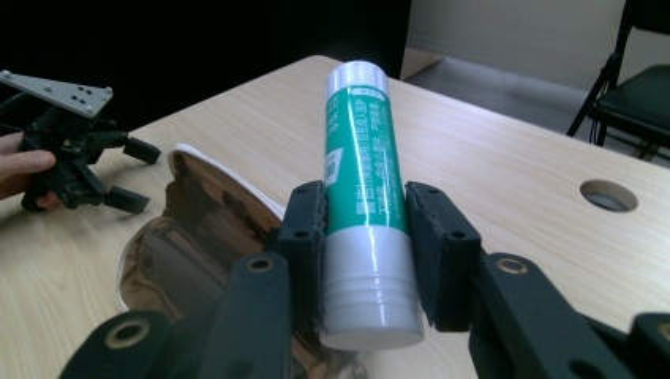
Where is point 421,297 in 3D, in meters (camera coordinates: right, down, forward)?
(0.022, 0.027, 0.086)

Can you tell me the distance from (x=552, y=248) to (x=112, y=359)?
0.35 meters

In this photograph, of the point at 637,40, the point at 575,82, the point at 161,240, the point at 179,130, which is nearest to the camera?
the point at 161,240

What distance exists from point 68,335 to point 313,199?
0.31 m

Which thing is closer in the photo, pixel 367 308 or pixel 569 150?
pixel 367 308

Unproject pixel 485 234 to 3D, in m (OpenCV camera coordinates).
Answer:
(0.146, 0.044, 0.330)

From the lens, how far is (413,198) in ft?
0.31

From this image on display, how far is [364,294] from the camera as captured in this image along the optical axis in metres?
0.08

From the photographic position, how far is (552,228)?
0.33 m

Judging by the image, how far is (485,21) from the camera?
1.71m

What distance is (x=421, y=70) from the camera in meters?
2.06

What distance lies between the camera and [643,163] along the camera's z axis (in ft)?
1.29

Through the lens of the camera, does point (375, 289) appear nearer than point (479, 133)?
Yes

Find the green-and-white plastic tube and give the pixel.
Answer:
(364, 196)

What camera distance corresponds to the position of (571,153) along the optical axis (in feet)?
1.35

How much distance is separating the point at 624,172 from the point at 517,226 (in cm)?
16.3

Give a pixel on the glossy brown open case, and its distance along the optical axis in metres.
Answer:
(196, 237), 0.295 metres

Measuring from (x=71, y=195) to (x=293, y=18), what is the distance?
898 mm

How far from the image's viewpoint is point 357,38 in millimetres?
1276
